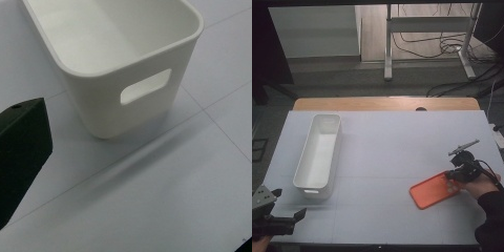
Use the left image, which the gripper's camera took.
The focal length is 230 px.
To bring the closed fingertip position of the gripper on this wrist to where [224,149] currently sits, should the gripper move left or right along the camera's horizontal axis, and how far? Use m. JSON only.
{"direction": "right", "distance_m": 0.075}

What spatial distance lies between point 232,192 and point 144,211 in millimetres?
75

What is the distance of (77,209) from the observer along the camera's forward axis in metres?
0.181

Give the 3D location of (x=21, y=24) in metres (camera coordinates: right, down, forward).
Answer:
(-0.127, -0.124, 0.288)

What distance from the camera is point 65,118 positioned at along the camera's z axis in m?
0.222

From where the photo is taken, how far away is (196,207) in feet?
0.583

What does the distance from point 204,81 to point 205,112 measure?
0.131ft

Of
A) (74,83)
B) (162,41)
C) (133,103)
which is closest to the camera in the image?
(74,83)

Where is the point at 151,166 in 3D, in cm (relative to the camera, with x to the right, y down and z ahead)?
(2.2, 3.5, 19.5)

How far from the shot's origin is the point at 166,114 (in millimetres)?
220

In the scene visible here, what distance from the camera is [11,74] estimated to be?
0.249 metres

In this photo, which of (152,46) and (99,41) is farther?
(99,41)

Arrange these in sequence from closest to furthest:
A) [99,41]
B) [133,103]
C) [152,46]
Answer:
[133,103] < [152,46] < [99,41]

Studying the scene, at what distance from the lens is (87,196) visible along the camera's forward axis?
18.5cm

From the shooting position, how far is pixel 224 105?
0.223 meters

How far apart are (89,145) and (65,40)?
139 millimetres

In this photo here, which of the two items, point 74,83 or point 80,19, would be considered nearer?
point 74,83

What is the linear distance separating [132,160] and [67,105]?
85 millimetres

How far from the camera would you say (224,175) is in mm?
189

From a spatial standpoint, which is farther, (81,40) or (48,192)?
(81,40)

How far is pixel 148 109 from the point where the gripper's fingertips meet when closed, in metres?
0.086

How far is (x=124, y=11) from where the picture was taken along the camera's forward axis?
0.254 meters

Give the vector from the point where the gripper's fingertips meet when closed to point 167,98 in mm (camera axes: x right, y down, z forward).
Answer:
(22, -19, 86)

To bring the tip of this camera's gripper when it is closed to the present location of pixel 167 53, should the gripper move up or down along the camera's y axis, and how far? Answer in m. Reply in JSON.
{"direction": "up", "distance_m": 0.040}

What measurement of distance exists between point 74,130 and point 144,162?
0.070 metres

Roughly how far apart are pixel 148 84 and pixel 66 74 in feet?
0.398

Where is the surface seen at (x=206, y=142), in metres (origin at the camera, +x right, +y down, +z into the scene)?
(0.074, 0.015, 0.204)
